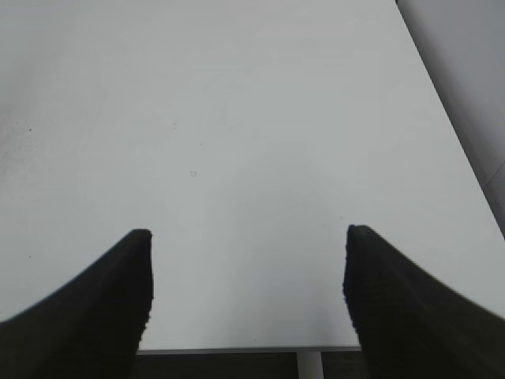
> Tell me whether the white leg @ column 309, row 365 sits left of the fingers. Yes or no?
No.
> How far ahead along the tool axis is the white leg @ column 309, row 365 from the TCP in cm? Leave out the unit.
15.2
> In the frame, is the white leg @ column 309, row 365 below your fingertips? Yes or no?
Yes.
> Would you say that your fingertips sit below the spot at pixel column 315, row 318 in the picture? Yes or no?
No.
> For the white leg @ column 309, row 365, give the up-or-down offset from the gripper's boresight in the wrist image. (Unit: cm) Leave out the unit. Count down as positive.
23.4
